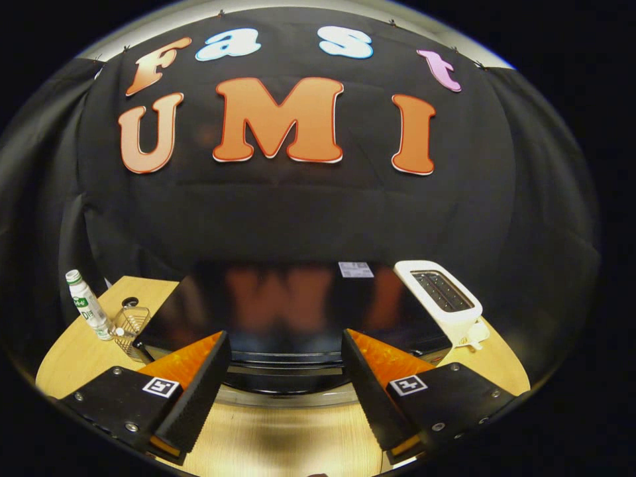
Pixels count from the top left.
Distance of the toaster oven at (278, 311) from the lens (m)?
approx. 0.202 m

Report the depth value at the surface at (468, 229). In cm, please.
approx. 65.1 cm

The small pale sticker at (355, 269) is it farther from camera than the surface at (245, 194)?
no

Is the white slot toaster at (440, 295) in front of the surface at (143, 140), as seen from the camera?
yes

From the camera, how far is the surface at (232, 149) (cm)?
approx. 48.9 cm

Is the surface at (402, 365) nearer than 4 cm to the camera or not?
no

